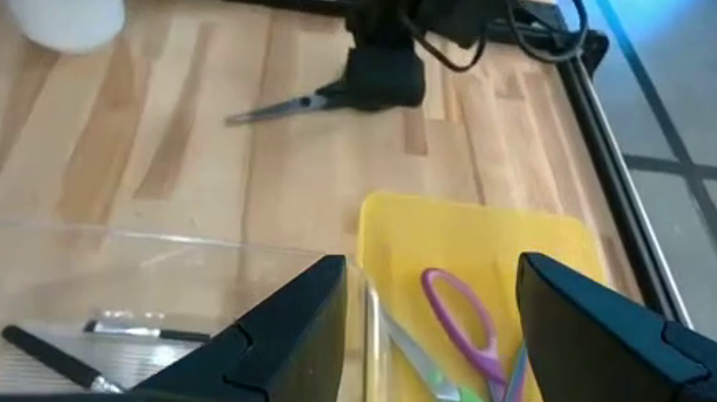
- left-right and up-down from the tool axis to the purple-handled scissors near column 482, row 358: right 5.5 cm, down 20.0 cm
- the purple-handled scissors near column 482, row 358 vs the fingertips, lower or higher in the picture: lower
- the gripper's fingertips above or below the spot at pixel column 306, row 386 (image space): above
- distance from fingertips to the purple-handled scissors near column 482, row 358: 31.4 cm
